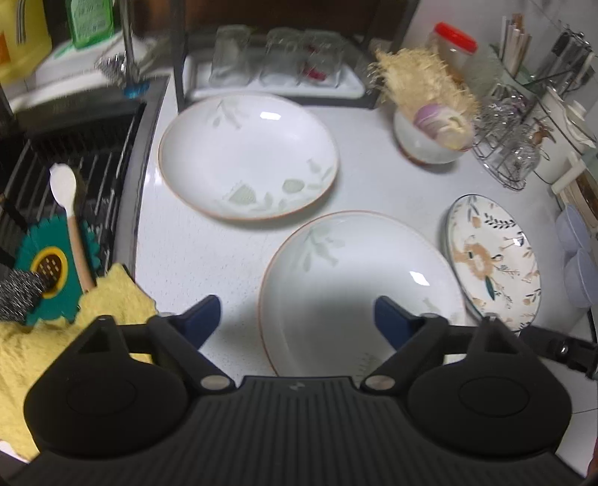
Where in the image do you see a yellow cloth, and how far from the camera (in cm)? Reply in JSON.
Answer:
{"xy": [108, 302], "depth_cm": 19.8}

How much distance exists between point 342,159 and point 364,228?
0.387ft

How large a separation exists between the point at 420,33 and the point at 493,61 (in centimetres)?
17.9

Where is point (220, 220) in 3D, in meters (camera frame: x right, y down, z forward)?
(-0.075, -0.014, 0.260)

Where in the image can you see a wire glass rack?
(512, 153)

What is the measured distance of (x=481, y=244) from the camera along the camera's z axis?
0.999 feet

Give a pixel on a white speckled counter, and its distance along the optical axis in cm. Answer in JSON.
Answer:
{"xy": [194, 258], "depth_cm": 23.7}

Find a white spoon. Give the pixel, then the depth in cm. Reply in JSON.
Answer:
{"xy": [69, 209], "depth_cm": 28.5}

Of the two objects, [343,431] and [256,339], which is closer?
[343,431]

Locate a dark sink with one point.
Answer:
(55, 157)

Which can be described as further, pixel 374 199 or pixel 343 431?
pixel 374 199

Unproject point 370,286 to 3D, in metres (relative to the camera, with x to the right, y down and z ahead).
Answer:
(0.067, 0.048, 0.250)

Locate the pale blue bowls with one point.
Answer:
[577, 258]

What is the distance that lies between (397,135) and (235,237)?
0.256m

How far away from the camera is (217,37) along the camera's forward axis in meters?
0.302

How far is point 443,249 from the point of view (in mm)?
282

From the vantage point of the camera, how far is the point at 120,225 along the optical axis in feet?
0.773

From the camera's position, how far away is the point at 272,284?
0.207 metres

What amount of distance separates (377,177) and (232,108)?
197 mm

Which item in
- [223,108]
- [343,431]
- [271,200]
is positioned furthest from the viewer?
[223,108]

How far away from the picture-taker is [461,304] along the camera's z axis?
0.732 ft

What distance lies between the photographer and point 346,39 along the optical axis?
348 millimetres

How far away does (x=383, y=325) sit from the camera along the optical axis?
12.9 cm
